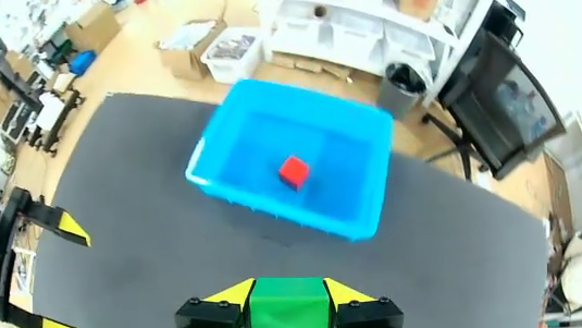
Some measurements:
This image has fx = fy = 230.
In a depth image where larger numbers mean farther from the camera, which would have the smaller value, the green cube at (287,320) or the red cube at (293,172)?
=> the green cube
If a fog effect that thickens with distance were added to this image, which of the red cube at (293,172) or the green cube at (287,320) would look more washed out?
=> the red cube
